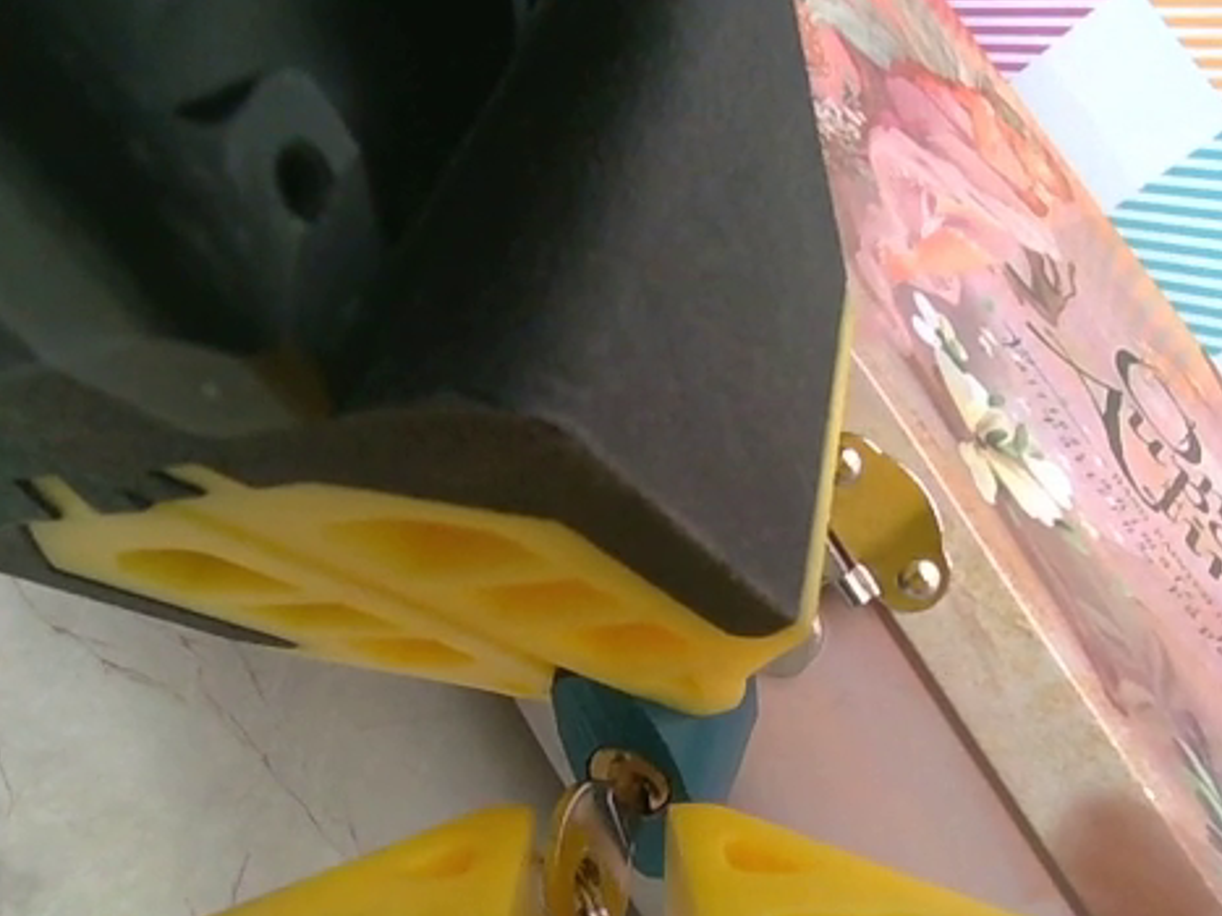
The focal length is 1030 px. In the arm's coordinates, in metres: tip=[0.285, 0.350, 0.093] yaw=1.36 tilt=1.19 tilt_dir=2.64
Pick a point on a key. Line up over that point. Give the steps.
Key: pixel (590, 909)
Going straight down, the gripper lands at: (603, 859)
Gap right in the image: about -0.002 m
Gap up in the image: about -0.005 m
Image right, in the arm's axes = (cos(yaw), sin(yaw)) = (cos(1.36), sin(1.36)) = (0.209, 0.978)
Image up, in the arm's axes = (-sin(yaw), cos(yaw)) = (-0.978, 0.209)
Move = gap right * image right + gap up * image up = -0.002 * (0.209, 0.978) + (-0.005) * (-0.978, 0.209) = (0.004, -0.003) m
Goal = tip + move = (0.285, 0.350) + (0.004, -0.003) = (0.289, 0.347) m
Distance to move = sqrt(0.004^2 + (-0.003)^2) = 0.005 m
Lined up to begin with (within 0.02 m)? 0.005 < 0.02, so yes
